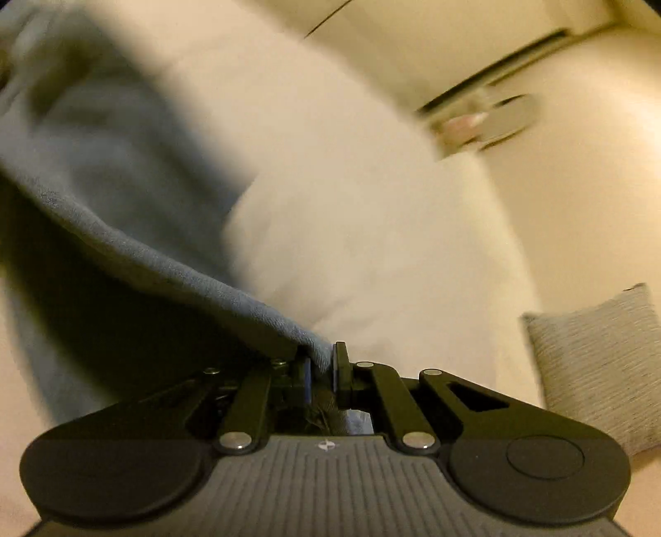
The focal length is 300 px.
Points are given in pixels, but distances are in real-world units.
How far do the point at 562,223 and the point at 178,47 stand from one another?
1175 millimetres

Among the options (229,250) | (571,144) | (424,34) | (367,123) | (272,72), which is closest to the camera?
(229,250)

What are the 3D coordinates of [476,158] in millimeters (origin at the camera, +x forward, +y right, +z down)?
(1219, 680, -561)

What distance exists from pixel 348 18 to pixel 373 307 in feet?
6.68

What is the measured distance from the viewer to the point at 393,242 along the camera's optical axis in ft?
1.48

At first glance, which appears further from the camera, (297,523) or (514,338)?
(514,338)

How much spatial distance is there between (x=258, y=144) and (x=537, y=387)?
649 millimetres

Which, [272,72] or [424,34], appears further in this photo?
[424,34]

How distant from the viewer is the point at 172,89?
0.942 ft

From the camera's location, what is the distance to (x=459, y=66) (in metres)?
1.63

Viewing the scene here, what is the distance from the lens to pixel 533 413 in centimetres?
5.8

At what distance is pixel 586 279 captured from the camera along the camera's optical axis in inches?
26.91

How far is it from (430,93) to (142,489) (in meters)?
2.38

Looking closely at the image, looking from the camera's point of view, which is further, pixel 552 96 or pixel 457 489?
pixel 552 96

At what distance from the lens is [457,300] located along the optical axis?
20.45 inches

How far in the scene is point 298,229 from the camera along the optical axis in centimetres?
33.5

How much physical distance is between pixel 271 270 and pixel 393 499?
0.891ft

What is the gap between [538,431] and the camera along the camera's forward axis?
5.1 cm

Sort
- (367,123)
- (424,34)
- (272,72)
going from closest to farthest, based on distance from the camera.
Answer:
(272,72) < (367,123) < (424,34)

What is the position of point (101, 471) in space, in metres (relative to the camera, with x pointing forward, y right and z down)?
(0.037, -0.043, 0.036)

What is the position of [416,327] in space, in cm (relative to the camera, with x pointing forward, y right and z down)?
(41.0, 12.1, 6.5)

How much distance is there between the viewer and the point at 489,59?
1.53 meters

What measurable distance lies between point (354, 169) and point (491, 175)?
102.5 cm
